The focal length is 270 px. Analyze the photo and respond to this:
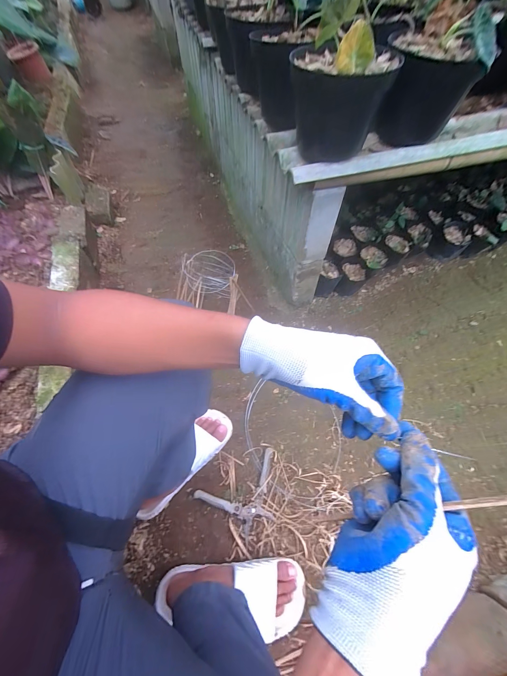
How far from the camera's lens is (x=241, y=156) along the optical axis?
2.857 ft

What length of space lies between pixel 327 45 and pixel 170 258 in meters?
0.72

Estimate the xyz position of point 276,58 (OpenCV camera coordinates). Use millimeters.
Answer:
(41, -497, 475)

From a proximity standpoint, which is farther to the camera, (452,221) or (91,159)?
(91,159)

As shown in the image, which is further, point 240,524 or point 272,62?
point 240,524

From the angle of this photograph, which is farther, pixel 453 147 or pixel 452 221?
pixel 452 221

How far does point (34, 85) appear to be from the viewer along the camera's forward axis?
1.49m

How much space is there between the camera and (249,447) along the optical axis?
0.68 metres

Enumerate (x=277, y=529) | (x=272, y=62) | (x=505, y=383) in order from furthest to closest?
(x=505, y=383)
(x=277, y=529)
(x=272, y=62)

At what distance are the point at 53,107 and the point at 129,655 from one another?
1985mm

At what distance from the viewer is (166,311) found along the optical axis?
0.28 metres

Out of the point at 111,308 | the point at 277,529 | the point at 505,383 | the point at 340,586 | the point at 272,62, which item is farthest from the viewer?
the point at 505,383

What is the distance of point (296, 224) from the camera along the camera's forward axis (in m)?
0.65

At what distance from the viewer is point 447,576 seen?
17.4 cm

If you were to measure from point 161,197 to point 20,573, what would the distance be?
1.25 m

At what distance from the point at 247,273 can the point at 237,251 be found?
106 millimetres

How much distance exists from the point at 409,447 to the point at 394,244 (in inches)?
32.39

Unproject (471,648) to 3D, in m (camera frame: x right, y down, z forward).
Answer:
(0.350, 0.499, 0.431)

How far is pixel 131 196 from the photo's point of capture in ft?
3.90

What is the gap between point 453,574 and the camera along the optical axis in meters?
0.18

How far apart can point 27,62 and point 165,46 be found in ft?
2.66

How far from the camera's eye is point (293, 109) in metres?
0.50

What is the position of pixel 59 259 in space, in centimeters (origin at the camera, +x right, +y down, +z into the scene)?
(-59.4, -24.1, 81.8)
